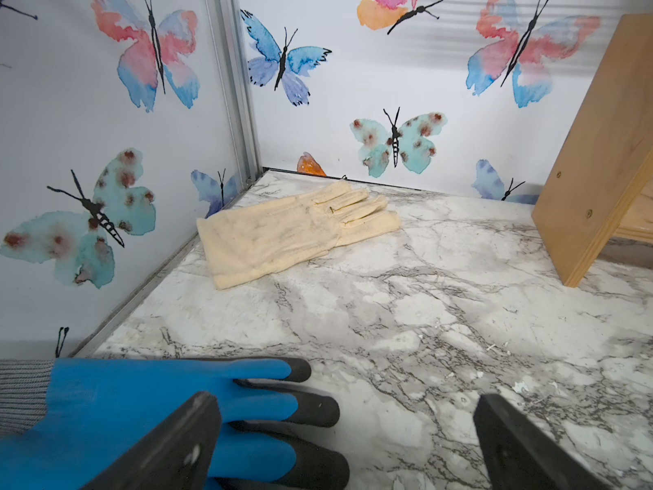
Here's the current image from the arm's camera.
[request] Estimate the true distance between the blue glove @ x=141, y=403 and pixel x=591, y=360.
a: 0.344 m b: 0.585 m
[reply] a: 0.344 m
[request] Estimate the distance between the camera and pixel x=591, y=360.
a: 0.218 m b: 0.453 m
[reply] a: 0.218 m
[request] Can you estimate how far pixel x=267, y=378 is from pixel x=588, y=206?
a: 1.295 m b: 0.669 m c: 0.346 m
[reply] c: 0.346 m
[request] How far away does the blue glove @ x=141, y=403 sit from the point where this was shot?
a: 0.092 m b: 0.177 m
[reply] b: 0.177 m
[request] distance camera pixel x=267, y=378
a: 0.052 m b: 0.191 m c: 0.080 m d: 0.124 m
[reply] b: 0.191 m
